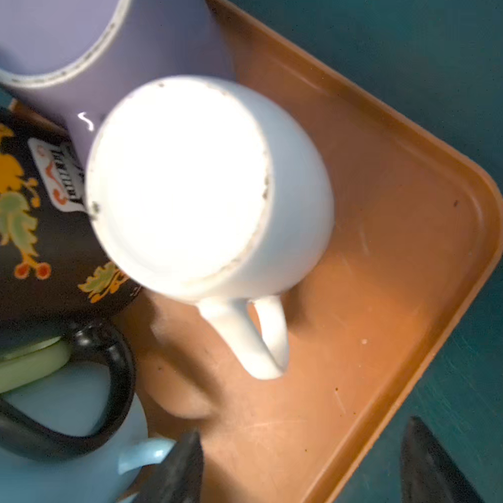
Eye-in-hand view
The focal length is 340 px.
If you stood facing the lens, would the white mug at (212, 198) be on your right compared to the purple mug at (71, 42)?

no

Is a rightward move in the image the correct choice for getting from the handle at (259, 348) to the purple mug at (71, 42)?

no

